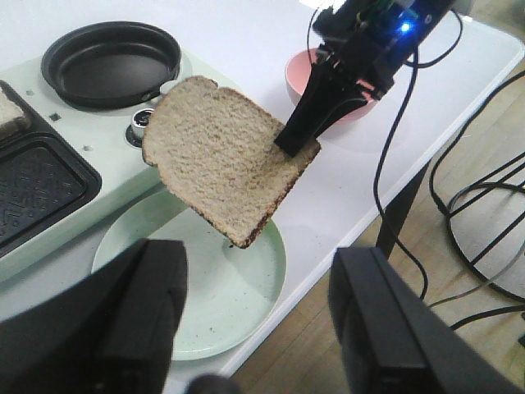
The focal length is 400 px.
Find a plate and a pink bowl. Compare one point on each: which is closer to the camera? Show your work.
Plate: at (234, 282), depth ≈ 39.5 cm
Pink bowl: at (298, 67), depth ≈ 56.1 cm
Comparison: 39.5 < 56.1
Answer: plate
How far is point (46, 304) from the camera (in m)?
0.078
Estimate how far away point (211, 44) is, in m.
0.673
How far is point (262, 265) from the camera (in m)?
0.408
